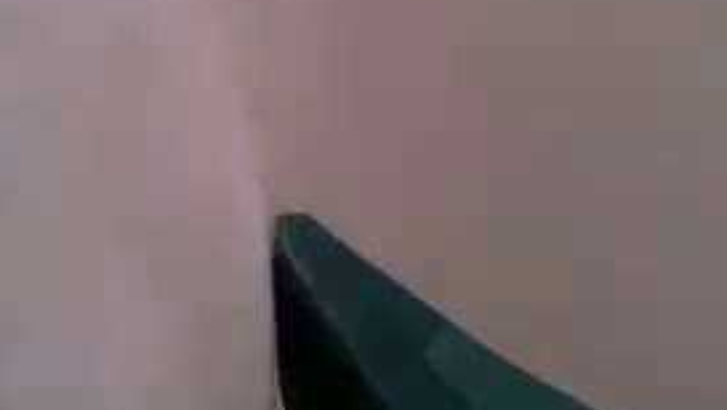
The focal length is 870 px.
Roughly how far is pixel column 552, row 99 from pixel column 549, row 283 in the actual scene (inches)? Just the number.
1.1
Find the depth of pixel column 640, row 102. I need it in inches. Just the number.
5.7
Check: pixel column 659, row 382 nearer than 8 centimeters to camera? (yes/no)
No
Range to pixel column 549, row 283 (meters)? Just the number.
0.145
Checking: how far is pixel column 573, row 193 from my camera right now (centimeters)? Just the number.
14.3
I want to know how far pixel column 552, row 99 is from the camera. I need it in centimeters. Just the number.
13.8
